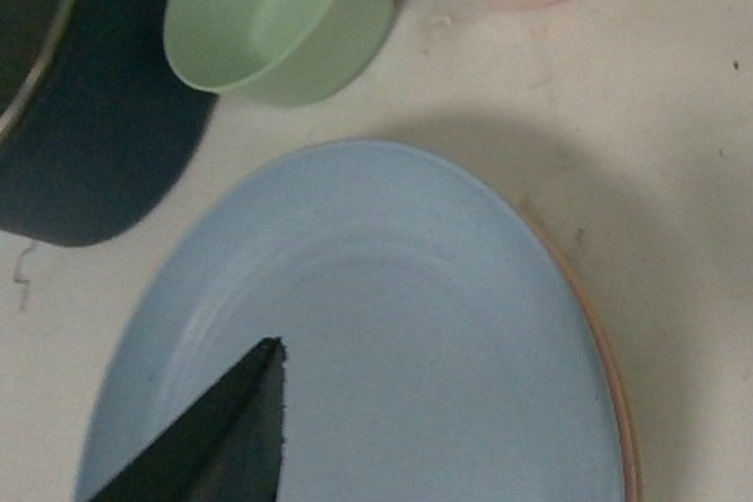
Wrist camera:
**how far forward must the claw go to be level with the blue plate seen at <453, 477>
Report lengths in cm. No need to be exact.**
8 centimeters

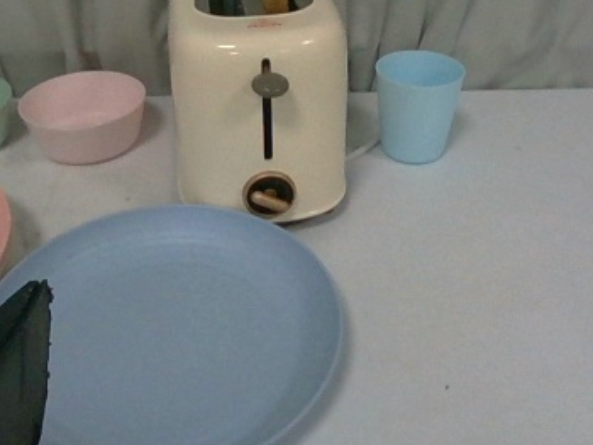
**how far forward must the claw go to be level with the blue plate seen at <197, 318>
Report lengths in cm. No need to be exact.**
25 centimeters

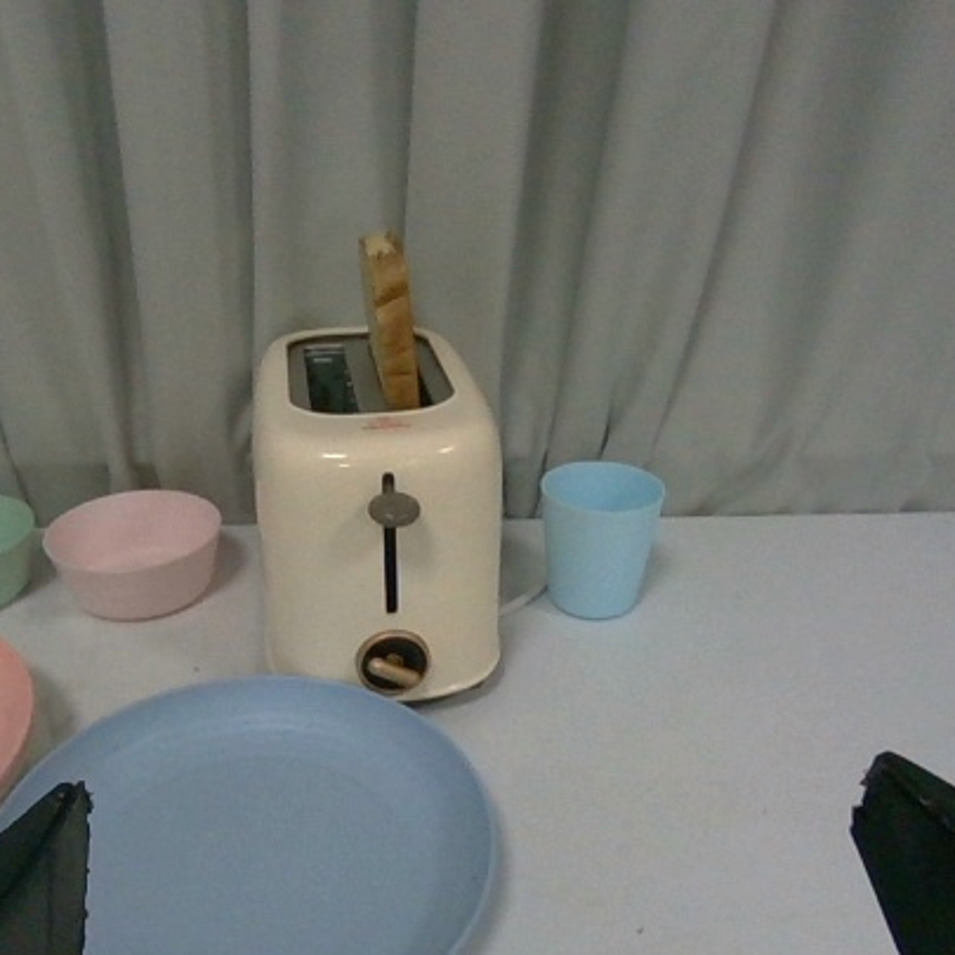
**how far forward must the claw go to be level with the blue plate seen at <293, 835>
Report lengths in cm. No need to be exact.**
25 centimeters

